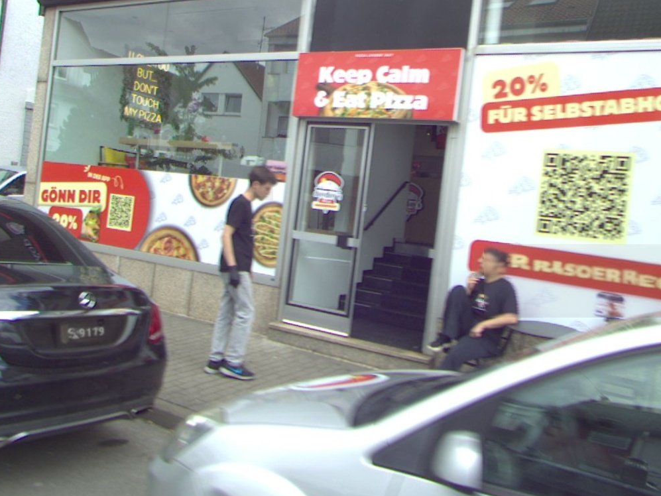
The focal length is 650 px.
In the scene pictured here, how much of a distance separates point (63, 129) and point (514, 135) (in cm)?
658

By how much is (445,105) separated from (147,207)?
13.2 ft

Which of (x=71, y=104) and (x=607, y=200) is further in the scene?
(x=71, y=104)

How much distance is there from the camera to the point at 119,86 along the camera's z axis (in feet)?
32.9

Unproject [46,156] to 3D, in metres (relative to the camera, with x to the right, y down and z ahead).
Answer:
(-4.06, -1.25, 9.19)

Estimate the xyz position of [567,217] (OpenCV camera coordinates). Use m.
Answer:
(2.01, -0.26, 5.60)

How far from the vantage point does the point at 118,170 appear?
974 centimetres

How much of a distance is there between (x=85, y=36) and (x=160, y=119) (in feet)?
5.82

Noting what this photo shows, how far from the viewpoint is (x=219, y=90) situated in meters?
11.7

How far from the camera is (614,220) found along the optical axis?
5475mm

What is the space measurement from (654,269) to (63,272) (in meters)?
4.43

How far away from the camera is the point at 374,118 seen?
20.9ft

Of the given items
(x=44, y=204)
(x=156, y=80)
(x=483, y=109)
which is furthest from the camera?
(x=156, y=80)

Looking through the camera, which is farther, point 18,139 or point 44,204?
point 18,139

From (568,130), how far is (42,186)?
7.04 meters

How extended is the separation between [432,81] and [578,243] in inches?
75.9

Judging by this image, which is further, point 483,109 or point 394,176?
point 394,176

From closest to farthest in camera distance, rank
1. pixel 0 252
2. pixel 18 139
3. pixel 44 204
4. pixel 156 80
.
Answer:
pixel 0 252 → pixel 44 204 → pixel 156 80 → pixel 18 139

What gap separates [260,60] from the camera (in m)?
7.30

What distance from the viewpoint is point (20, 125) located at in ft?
50.2

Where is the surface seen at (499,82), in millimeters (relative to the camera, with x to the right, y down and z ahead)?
(1533, -1449, 5939)

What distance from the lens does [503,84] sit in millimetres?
5926

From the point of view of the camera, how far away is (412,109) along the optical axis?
622cm
